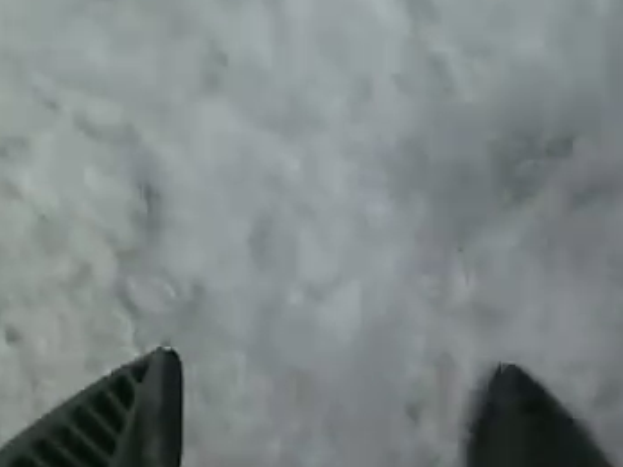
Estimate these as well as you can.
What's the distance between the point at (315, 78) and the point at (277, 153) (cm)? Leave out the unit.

2.0

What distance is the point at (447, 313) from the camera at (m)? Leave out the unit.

0.218

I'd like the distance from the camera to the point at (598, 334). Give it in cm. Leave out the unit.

22.3

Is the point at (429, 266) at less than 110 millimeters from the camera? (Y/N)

N

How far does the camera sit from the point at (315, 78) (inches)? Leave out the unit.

7.3

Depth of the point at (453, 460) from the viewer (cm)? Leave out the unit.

24.0

